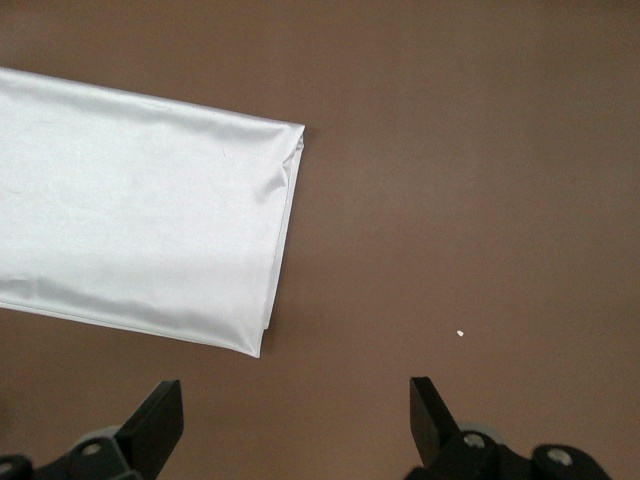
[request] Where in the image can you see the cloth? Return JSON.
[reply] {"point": [130, 210]}
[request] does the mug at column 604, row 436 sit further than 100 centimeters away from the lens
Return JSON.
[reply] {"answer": null}
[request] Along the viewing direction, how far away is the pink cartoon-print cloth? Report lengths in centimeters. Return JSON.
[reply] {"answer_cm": null}
